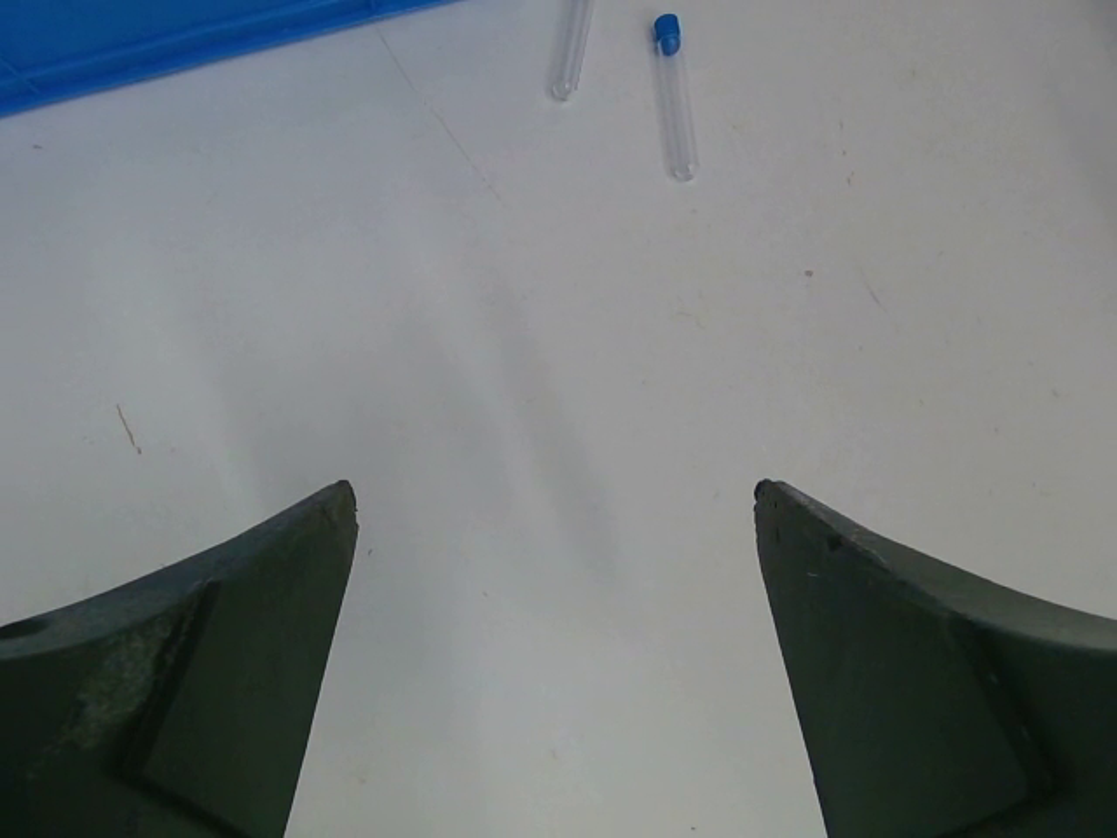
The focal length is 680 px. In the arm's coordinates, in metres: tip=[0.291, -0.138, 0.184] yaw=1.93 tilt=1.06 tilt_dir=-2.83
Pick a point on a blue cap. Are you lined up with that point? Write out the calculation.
Blue cap: pixel (669, 34)
Spot straight below the gripper: (534, 528)
Offset right in the image ~ 0.070 m
Offset up in the image ~ 0.251 m
Image right, in the arm's axes = (cos(yaw), sin(yaw)) = (cos(1.93), sin(1.93)) = (-0.352, 0.936)
Image up, in the arm's axes = (-sin(yaw), cos(yaw)) = (-0.936, -0.352)
Move = offset right * image right + offset up * image up = 0.070 * (-0.352, 0.936) + 0.251 * (-0.936, -0.352) = (-0.260, -0.023) m
Target = tip + move = (0.291, -0.138) + (-0.260, -0.023) = (0.031, -0.161) m
Distance to move = sqrt((-0.260)**2 + (-0.023)**2) = 0.261 m
Lined up (within 0.02 m)? 0.261 >= 0.02, so no
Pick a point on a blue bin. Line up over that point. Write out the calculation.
Blue bin: pixel (63, 48)
Spot straight below the gripper: (534, 528)
Offset right in the image ~ -0.209 m
Offset up in the image ~ 0.211 m
Image right, in the arm's axes = (cos(yaw), sin(yaw)) = (cos(1.93), sin(1.93)) = (-0.352, 0.936)
Image up, in the arm's axes = (-sin(yaw), cos(yaw)) = (-0.936, -0.352)
Move = offset right * image right + offset up * image up = -0.209 * (-0.352, 0.936) + 0.211 * (-0.936, -0.352) = (-0.124, -0.270) m
Target = tip + move = (0.291, -0.138) + (-0.124, -0.270) = (0.167, -0.408) m
Distance to move = sqrt((-0.124)**2 + (-0.270)**2) = 0.297 m
Lined up already (within 0.02 m)? 0.297 >= 0.02, so no
